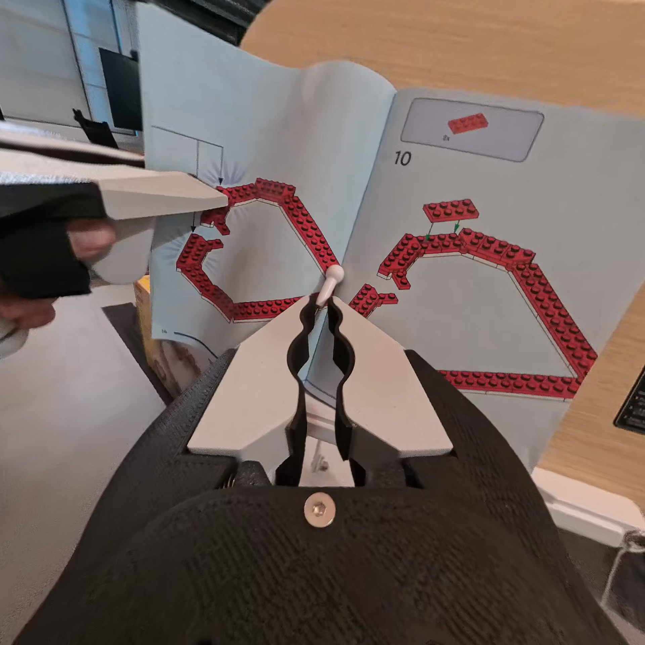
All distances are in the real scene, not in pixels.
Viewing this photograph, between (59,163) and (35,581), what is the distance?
0.30 metres

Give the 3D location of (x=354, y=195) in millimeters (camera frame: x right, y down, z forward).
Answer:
(16, -66, 140)

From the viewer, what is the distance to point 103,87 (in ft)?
15.52

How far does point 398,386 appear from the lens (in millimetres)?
81

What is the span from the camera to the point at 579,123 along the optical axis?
105 millimetres

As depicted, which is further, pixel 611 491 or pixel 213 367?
pixel 611 491

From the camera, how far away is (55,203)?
10.0 centimetres

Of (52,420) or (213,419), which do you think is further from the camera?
(52,420)

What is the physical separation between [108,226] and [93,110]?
7.10 metres

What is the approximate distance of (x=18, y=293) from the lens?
115mm

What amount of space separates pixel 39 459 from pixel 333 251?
36.2 centimetres

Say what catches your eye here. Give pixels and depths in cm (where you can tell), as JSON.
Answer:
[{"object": "board", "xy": [454, 42], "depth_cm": 12.2}, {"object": "white peg", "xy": [331, 279], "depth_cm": 14.7}, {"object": "yellow box", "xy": [143, 296]}, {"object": "booklet", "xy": [488, 314], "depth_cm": 12.6}, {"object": "desk", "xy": [52, 419], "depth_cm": 30.9}]

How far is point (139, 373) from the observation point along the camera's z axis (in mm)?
385

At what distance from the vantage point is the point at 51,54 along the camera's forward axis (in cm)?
419.2

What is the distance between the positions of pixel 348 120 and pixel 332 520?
154mm

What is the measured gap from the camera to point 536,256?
0.12 meters

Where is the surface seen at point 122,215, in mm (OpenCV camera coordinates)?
(-87, -47, 118)
